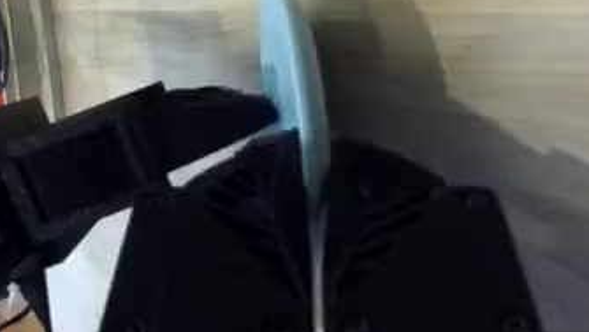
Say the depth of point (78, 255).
about 0.624 m

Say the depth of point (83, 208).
about 0.243 m

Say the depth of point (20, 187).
about 0.235 m

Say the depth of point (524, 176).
about 0.182 m

